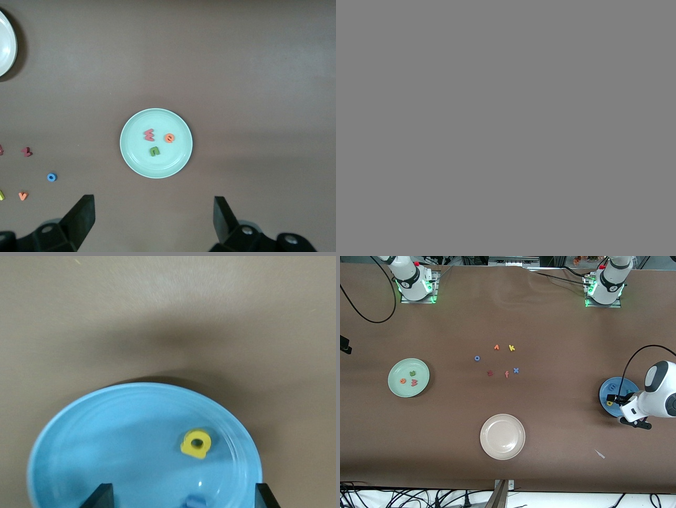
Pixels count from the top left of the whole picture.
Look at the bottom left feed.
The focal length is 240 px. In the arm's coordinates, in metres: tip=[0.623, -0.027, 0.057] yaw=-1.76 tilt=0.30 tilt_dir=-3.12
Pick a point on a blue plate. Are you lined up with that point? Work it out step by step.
Blue plate: at (93, 445)
Going straight down, the gripper lands at: (184, 446)
Error right in the image ≈ -0.080 m
Error up in the image ≈ 0.003 m
Image right, in the arm's axes = (cos(yaw), sin(yaw)) = (cos(-1.76), sin(-1.76)) = (-0.188, -0.982)
Image up, in the arm's axes = (-sin(yaw), cos(yaw)) = (0.982, -0.188)
Move = error right × image right + error up × image up = -0.080 × (-0.188, -0.982) + 0.003 × (0.982, -0.188) = (0.018, 0.078) m
New position = tip + move = (0.623, -0.027) + (0.018, 0.078) = (0.641, 0.051) m
Distance to move = √(0.018² + 0.078²) = 0.080 m
Lined up (within 0.02 m)? 0.080 ≥ 0.02, so no
